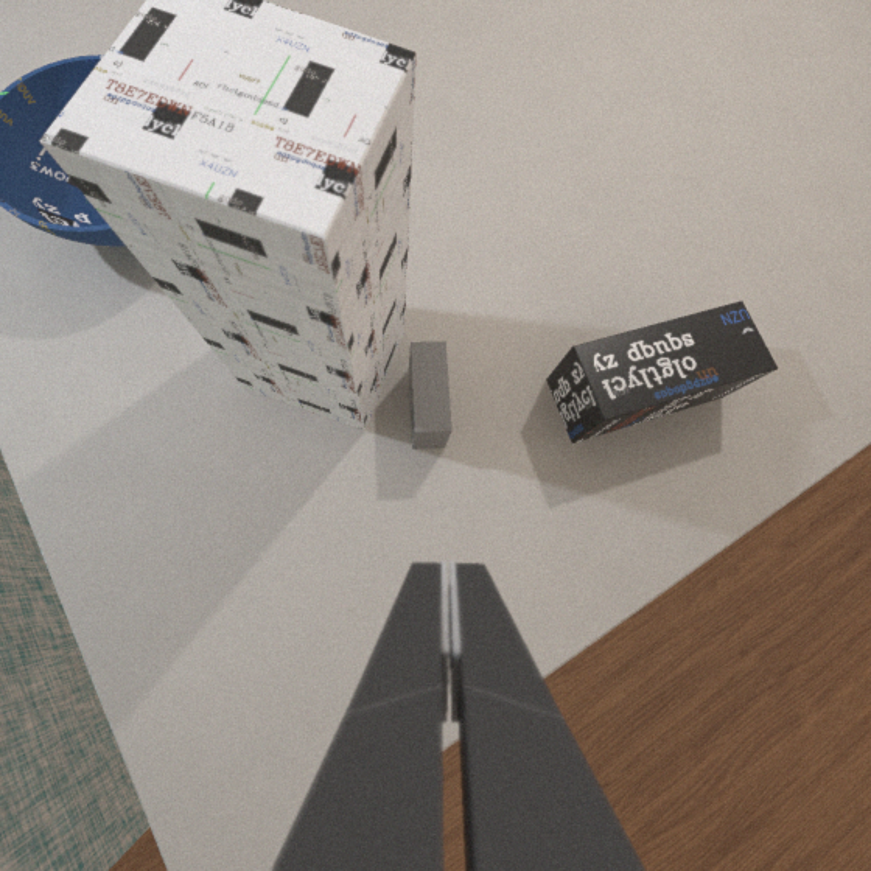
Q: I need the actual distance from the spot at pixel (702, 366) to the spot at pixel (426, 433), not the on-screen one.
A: about 186 mm
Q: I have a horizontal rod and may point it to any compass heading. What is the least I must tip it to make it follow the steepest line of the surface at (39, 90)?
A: about 75°
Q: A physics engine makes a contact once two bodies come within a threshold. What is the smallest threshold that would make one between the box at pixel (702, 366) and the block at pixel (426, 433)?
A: about 81 mm
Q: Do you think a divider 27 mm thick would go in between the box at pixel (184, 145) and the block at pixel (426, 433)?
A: no
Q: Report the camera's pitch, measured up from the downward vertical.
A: about 16°
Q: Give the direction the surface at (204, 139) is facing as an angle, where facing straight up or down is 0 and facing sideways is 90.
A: about 0°
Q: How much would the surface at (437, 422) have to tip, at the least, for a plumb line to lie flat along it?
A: about 89°
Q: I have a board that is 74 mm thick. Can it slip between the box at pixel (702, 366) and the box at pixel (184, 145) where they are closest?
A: yes
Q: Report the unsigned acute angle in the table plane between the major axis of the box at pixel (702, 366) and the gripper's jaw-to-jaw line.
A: about 19°
